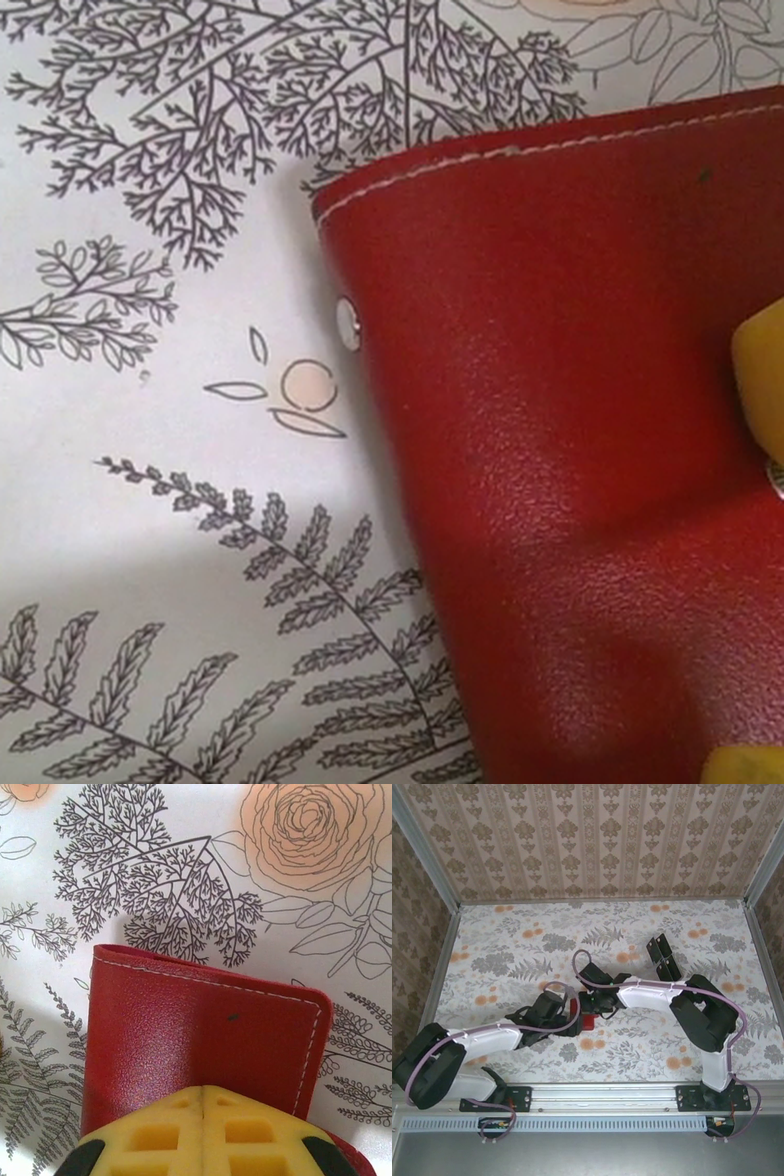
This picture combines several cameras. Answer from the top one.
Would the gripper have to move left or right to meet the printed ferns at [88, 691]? Left
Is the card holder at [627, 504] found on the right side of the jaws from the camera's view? Yes
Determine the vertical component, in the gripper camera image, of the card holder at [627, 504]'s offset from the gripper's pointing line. Up: 2.7 centimetres
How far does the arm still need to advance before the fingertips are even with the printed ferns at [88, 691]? Roughly 0.8 centimetres
